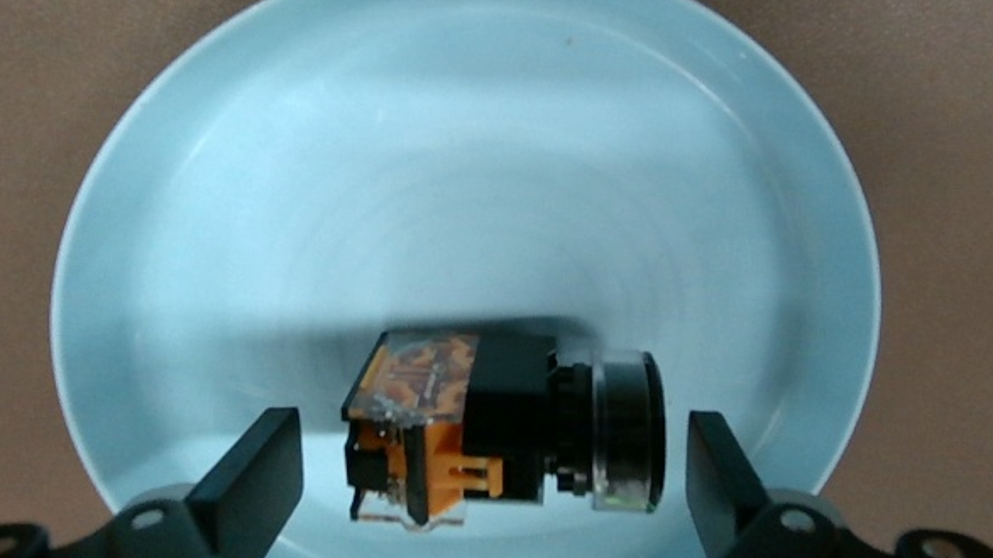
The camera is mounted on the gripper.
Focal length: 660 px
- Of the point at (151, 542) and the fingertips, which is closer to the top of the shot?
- the fingertips
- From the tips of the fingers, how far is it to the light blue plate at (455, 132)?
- around 7.9 centimetres
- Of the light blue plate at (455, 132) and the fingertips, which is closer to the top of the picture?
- the light blue plate at (455, 132)
